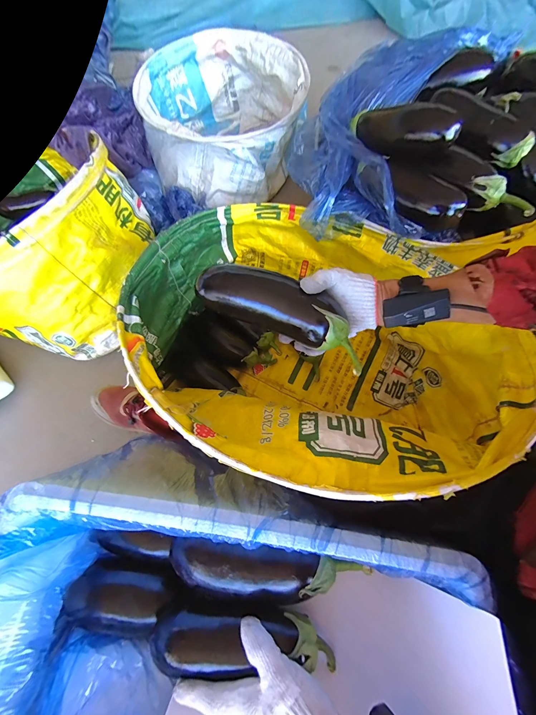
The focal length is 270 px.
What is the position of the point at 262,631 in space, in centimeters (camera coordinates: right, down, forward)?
(-0.6, 29.4, 29.4)

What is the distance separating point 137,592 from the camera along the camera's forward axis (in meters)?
0.379

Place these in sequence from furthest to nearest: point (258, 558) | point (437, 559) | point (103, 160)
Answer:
1. point (103, 160)
2. point (258, 558)
3. point (437, 559)

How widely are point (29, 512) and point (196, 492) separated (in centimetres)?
18.5

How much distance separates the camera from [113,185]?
61.9cm

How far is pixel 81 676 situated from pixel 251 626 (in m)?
0.230

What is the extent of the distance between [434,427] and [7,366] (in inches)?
40.52

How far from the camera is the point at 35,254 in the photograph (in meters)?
0.496

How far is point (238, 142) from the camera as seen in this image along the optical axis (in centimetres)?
71.2

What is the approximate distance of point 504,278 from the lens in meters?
0.290

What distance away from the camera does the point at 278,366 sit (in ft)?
2.283

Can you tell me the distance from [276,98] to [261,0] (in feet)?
2.805

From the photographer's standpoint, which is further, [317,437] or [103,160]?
[103,160]

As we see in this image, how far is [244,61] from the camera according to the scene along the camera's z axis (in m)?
0.914

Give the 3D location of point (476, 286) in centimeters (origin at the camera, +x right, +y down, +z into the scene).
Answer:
(23.4, -8.0, 30.8)

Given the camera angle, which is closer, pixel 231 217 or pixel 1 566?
pixel 1 566

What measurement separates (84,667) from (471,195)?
866 mm

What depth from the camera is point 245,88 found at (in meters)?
0.991

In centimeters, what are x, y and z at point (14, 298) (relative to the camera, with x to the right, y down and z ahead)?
(-50.0, -11.5, 54.1)

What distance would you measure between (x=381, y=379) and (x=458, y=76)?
25.10 inches

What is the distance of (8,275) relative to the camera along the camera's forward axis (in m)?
0.504

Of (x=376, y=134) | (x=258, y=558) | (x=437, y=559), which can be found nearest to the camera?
(x=437, y=559)

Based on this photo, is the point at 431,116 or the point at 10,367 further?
the point at 10,367
